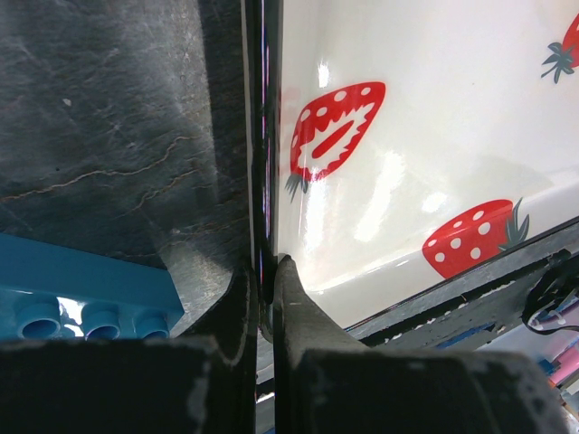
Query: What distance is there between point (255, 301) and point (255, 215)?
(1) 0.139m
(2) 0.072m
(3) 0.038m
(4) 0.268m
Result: (3) 0.038m
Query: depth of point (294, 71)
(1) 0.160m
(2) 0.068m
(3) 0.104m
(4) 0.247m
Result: (3) 0.104m
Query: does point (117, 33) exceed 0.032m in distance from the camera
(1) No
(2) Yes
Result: (2) Yes
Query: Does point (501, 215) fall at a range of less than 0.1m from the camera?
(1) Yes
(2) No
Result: (2) No
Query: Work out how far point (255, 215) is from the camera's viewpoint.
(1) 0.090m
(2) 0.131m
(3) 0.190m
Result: (2) 0.131m
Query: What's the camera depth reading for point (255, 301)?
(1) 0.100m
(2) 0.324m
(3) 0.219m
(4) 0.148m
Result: (1) 0.100m
